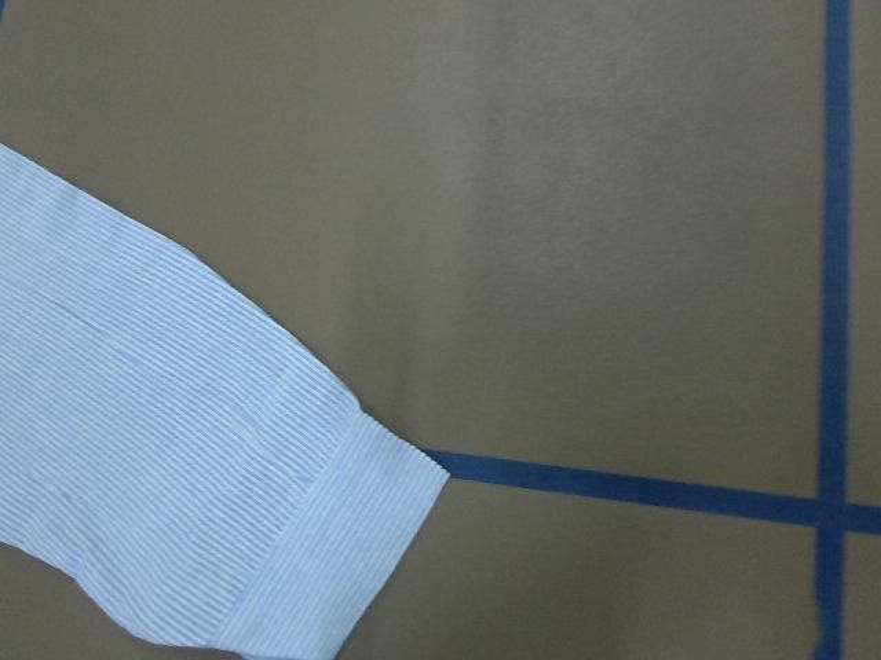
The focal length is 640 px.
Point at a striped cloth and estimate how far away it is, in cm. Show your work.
Position in the image: (194, 468)
Edge pixels: (52, 564), (241, 296)
Apparent size = sqrt((241 - 52)**2 + (564 - 296)**2) = 328 px
True size ~ 13.7 cm
Distance from the camera = focal length * true size / apparent size = 640 * 13.7 / 328 = 26.7 cm
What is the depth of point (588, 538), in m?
0.239
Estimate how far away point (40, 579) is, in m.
0.268
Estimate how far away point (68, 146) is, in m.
0.303
